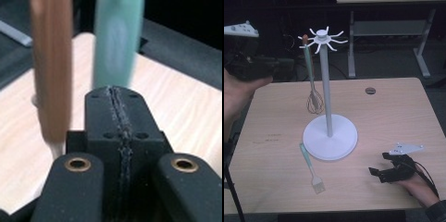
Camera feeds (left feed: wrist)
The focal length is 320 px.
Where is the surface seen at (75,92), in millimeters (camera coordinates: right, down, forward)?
(-74, -38, 646)

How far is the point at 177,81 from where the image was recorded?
2.279 ft

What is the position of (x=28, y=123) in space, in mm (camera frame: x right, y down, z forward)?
(-155, 23, 584)

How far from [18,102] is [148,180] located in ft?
1.854

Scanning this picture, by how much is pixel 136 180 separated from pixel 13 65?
1746 millimetres

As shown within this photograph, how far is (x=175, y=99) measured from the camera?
657mm

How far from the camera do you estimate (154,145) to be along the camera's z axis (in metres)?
0.083

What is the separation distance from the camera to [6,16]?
6.710ft

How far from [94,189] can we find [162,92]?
61.4 centimetres

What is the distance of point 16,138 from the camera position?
1.838ft

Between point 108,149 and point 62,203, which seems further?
point 108,149

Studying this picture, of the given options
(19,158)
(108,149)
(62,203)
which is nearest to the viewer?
(62,203)

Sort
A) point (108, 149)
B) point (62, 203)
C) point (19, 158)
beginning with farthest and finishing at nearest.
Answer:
point (19, 158) → point (108, 149) → point (62, 203)

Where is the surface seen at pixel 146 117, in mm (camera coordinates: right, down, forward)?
(10, 2, 95)

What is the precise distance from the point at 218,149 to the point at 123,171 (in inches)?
20.99

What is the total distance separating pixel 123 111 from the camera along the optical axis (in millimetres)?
98

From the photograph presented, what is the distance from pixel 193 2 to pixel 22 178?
1.352 metres

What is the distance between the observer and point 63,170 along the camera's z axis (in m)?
0.070

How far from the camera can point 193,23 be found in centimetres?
163.5

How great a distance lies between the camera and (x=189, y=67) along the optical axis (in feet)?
5.631

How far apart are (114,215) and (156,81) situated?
0.617 meters
